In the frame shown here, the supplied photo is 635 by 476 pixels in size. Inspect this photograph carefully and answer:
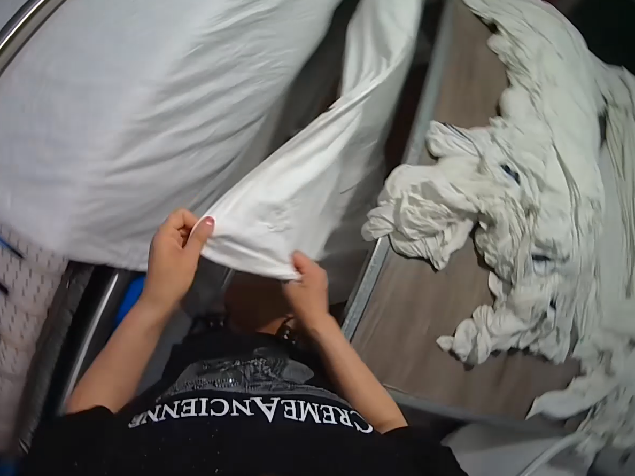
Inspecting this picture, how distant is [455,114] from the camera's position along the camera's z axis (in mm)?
1059

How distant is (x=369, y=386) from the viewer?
0.447 meters

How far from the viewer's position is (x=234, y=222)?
0.401 meters

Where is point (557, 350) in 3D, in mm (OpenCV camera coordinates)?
(942, 442, 971)

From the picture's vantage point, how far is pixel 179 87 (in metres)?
0.487

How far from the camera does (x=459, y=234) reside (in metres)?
0.911

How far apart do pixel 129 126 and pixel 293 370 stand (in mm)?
435

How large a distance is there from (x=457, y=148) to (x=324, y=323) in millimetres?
772

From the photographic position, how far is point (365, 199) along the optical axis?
5.136 feet

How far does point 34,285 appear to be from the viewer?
35.7cm

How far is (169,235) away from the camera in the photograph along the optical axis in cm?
34.3

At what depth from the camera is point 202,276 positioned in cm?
134.2

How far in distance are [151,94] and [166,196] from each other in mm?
224

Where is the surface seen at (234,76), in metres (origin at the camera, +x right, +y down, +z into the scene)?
(-0.176, -0.352, 0.641)

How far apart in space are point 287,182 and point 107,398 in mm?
382

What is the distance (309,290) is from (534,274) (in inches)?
31.34

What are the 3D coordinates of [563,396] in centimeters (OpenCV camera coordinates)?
(104.8, 67.0, 97.0)
